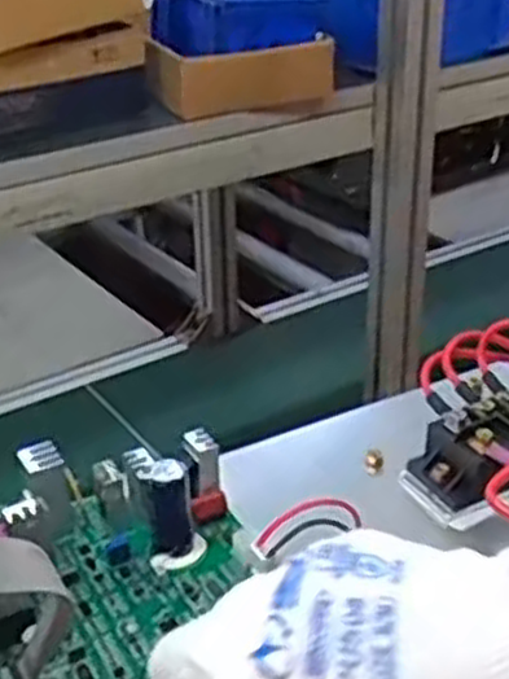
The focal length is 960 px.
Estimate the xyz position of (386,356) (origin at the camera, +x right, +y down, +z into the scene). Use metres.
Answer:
(0.137, 0.018, 0.993)

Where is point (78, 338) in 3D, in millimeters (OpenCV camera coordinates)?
(-251, -1, 1375)

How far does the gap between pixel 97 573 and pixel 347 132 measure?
59.2cm

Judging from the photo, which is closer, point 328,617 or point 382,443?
point 328,617

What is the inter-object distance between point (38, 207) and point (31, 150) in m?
0.051

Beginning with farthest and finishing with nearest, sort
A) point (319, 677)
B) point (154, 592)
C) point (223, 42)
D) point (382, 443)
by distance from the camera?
1. point (223, 42)
2. point (382, 443)
3. point (154, 592)
4. point (319, 677)

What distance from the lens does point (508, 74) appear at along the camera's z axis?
950 mm

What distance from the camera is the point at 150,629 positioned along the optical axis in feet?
1.226

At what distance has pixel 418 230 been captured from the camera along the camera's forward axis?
0.923 m

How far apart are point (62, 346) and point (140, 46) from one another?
679mm

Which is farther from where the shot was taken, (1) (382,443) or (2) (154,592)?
(1) (382,443)

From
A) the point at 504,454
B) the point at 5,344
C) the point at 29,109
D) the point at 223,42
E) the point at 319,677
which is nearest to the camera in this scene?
the point at 319,677

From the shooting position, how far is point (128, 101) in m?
0.777

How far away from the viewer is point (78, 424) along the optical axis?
43.86 inches

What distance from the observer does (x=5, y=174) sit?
0.711 metres

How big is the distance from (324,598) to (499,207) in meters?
1.632

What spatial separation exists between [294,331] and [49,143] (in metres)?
0.567

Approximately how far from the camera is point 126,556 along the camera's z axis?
40.8cm

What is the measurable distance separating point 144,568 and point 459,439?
0.163m

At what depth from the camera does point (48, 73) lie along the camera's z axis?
0.725 m

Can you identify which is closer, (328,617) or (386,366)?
(328,617)

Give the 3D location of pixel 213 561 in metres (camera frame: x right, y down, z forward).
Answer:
(-0.017, 0.093, 0.406)

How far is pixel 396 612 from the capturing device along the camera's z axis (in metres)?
0.228
